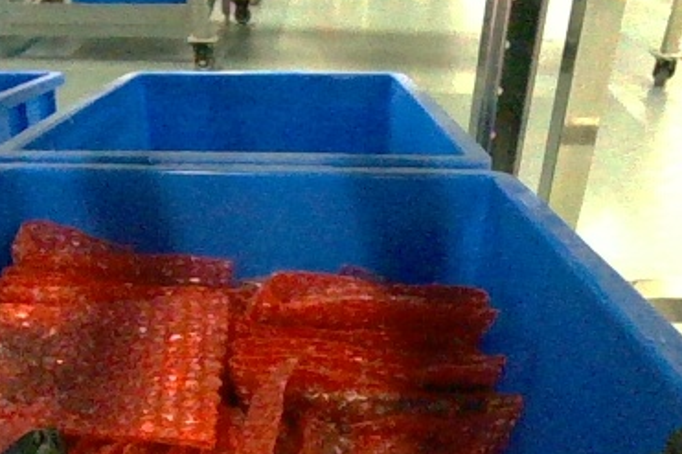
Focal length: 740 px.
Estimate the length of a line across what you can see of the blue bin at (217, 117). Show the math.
True span ≈ 34.6 cm
Edge pixels: (56, 117), (453, 119)
Apparent span = √((453 - 56)² + (119 - 117)²) = 397 px
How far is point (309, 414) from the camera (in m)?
0.373
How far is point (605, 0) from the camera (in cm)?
67.7
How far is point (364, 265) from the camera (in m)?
0.506
